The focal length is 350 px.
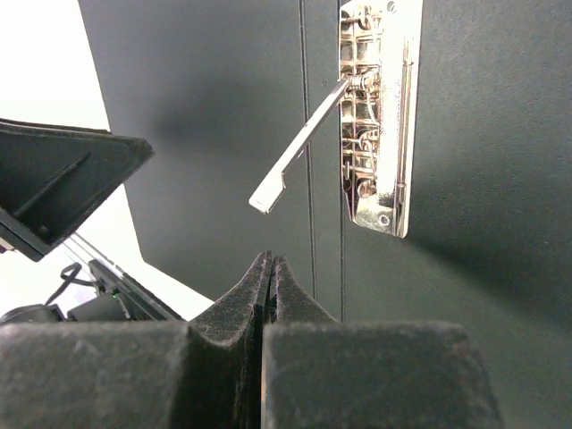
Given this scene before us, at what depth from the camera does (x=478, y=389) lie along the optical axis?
1.16 inches

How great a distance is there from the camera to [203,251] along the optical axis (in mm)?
286

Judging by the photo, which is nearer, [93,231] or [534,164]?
[534,164]

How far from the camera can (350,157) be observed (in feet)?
0.53

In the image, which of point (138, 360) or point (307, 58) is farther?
point (307, 58)

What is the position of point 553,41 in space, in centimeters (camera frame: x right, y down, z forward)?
(8.1, -5.4, 10.6)

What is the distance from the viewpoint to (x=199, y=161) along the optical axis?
247 mm

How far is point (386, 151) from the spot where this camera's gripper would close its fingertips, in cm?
6.7

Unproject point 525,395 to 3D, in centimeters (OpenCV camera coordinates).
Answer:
(10.1, 7.6, 14.8)

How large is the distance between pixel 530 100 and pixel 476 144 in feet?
0.07

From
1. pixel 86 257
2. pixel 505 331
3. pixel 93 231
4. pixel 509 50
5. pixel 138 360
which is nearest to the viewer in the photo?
pixel 138 360

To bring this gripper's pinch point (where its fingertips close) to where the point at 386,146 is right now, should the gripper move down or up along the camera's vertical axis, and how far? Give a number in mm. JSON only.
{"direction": "up", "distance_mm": 50}

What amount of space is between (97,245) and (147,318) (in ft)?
0.46

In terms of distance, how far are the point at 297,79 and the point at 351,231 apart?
0.257 feet

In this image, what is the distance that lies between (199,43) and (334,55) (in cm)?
9.8

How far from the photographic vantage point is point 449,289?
154mm

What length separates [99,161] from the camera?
19.2cm

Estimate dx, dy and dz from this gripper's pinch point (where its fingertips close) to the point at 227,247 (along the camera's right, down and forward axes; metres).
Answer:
(-0.039, 0.003, 0.109)

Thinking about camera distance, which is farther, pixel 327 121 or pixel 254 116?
pixel 254 116

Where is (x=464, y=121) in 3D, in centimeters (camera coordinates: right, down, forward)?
(6.5, -3.5, 12.9)

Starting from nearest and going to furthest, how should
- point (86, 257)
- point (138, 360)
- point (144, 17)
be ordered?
point (138, 360) → point (144, 17) → point (86, 257)

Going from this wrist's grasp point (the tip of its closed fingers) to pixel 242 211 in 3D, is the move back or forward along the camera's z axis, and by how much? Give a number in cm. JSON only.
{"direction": "forward", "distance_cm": 8.2}

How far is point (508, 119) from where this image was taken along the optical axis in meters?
0.12

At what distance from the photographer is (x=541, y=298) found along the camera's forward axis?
0.13 m

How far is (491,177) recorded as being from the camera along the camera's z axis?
0.423 feet

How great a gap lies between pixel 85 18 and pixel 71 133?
178mm

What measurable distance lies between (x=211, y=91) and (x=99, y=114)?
18.1cm
